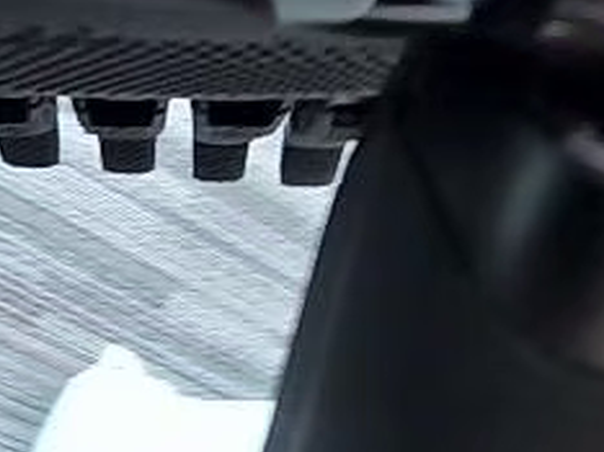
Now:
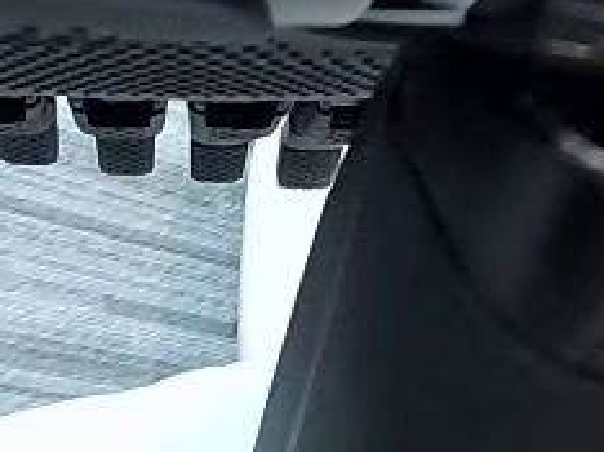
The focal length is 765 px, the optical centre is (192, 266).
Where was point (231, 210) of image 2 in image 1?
hidden
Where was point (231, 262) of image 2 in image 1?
hidden
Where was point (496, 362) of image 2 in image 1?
on the gripper
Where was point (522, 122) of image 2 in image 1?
on the gripper
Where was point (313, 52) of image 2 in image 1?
on the gripper
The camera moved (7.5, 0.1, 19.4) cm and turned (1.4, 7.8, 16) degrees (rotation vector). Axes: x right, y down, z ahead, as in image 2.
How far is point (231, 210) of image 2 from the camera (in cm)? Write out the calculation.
In image 1: hidden, so can't triangulate
Depth by eye ~ 68.1 cm
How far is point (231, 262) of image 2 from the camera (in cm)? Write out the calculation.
In image 1: hidden, so can't triangulate
Depth by eye ~ 66.6 cm
